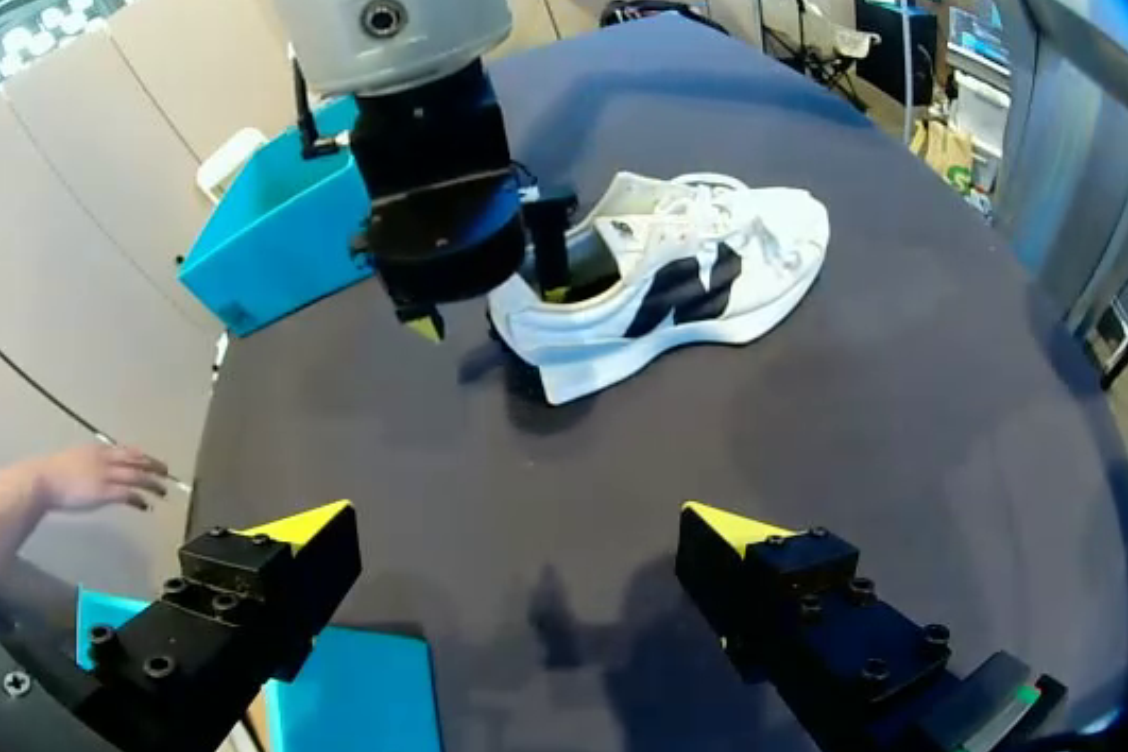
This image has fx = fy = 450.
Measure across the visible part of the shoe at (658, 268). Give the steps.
Real size ≈ 13.4 cm
Endpoints: (627, 172), (684, 346)
Apparent size = √((684 - 627)² + (346 - 172)²) = 183 px
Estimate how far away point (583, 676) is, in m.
0.216
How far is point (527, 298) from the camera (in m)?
0.286
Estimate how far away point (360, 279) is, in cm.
52.7
